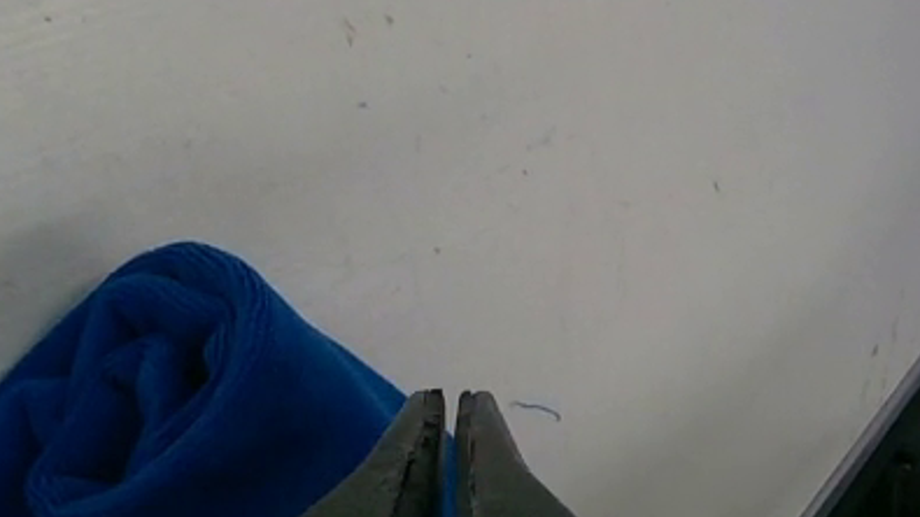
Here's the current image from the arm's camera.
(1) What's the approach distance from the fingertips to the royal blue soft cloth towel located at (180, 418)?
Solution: 0.3 in
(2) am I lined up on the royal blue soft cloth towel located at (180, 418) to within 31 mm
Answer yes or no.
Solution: no
